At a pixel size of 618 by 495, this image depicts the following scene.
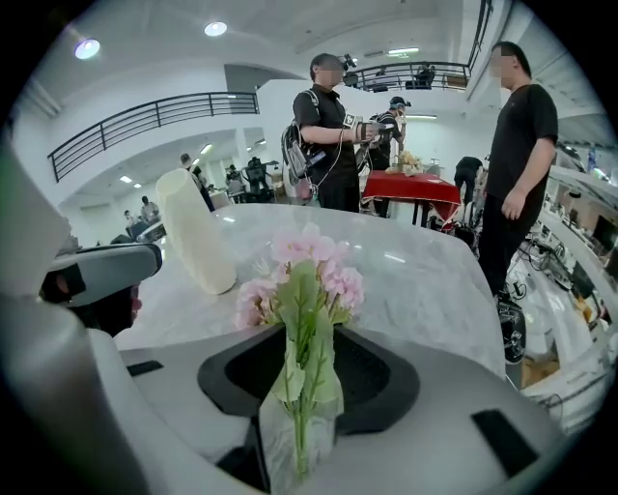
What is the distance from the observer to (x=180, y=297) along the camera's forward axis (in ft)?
0.76

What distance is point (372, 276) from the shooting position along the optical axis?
0.22 metres

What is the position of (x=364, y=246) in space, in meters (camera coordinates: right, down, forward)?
(0.117, -0.014, 0.297)

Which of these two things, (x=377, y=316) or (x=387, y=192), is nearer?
(x=377, y=316)

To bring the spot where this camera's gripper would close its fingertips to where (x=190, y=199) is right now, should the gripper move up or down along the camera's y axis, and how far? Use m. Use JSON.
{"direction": "up", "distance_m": 0.123}

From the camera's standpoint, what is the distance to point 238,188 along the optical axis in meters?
3.46

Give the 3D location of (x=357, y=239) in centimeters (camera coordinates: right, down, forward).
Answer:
(11.0, -3.1, 32.2)

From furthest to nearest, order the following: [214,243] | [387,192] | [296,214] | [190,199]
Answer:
[387,192] → [296,214] → [214,243] → [190,199]

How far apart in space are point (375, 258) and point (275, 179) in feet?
13.41

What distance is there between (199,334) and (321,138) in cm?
95.0

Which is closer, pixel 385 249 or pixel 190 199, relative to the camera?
pixel 190 199

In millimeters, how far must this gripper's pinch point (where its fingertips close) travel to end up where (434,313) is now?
180

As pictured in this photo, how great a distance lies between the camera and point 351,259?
0.871 ft

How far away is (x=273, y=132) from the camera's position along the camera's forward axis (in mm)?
3358

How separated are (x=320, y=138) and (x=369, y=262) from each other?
795 mm

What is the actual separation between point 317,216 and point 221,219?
18.16 inches

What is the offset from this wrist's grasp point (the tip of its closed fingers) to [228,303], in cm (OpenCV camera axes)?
(-12.4, 2.8, 10.6)

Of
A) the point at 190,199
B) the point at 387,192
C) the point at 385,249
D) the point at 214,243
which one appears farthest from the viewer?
the point at 387,192

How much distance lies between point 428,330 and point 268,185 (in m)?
3.99

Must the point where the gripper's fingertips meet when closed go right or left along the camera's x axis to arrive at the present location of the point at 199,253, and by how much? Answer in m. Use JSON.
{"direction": "left", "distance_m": 0.153}

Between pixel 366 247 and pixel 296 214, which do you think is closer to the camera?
pixel 366 247

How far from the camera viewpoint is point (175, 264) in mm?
352

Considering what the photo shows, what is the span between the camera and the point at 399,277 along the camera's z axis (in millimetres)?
212

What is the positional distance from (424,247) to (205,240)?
39.8cm

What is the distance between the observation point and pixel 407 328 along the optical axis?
0.14 metres

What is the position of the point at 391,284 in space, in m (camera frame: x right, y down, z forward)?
(0.126, 0.049, 0.204)

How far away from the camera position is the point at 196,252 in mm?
181
